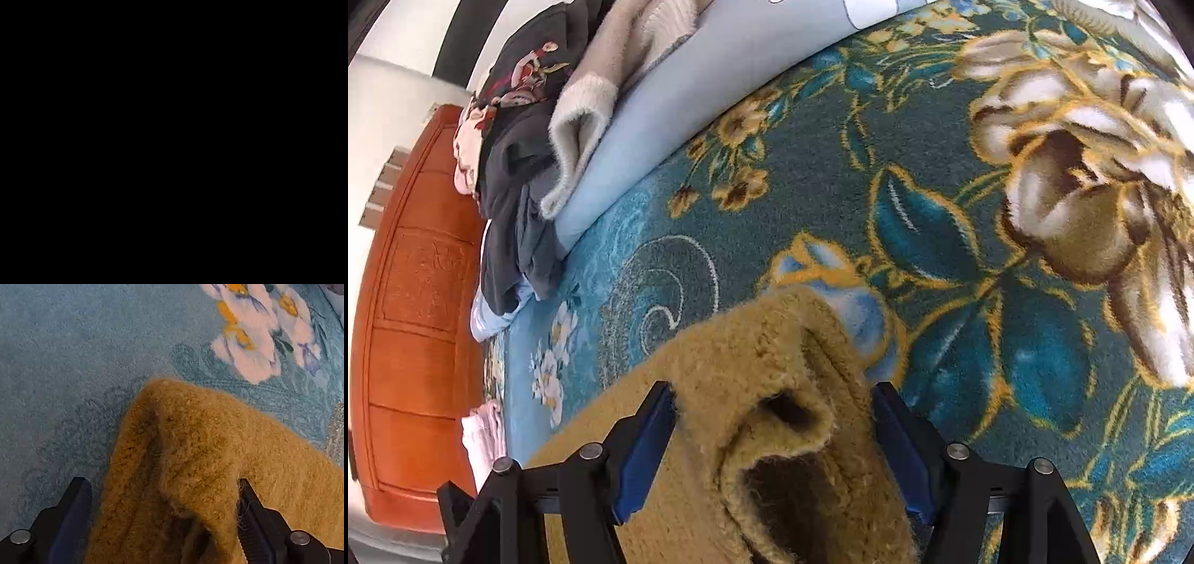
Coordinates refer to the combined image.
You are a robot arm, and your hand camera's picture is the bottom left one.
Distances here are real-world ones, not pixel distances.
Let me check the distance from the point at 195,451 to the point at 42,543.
approximately 68 millimeters
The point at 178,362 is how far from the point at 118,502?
approximately 89 millimeters
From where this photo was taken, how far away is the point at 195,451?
approximately 113 millimeters
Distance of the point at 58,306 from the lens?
approximately 125 millimeters
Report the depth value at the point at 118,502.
approximately 129 millimeters
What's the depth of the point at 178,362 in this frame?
approximately 167 millimeters
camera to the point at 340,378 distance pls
approximately 305 millimeters
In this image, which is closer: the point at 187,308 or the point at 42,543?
the point at 42,543
